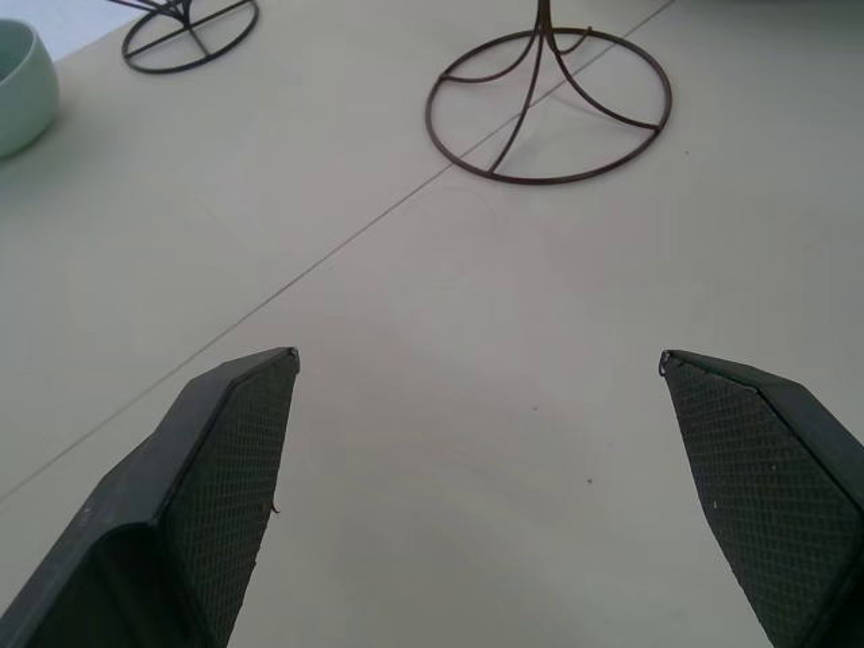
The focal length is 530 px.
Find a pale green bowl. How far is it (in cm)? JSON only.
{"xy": [29, 77], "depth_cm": 38.8}
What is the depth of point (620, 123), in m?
0.317
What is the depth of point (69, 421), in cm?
27.4
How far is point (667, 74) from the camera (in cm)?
33.2
